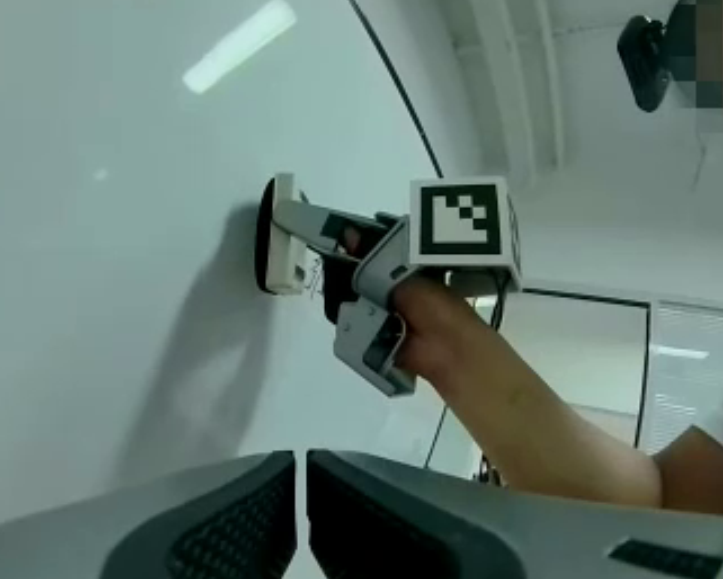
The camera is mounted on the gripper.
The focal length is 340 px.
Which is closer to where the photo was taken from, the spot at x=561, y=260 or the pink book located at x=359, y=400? Not in this picture
Under 10 centimeters from the camera, the spot at x=224, y=237? (yes/no) No
Is the separation between the spot at x=573, y=37 and the camera under 70 centimeters? (yes/no) No
Locate the eraser and estimate the distance from the camera (cm). x=284, y=237, 29.0 centimeters
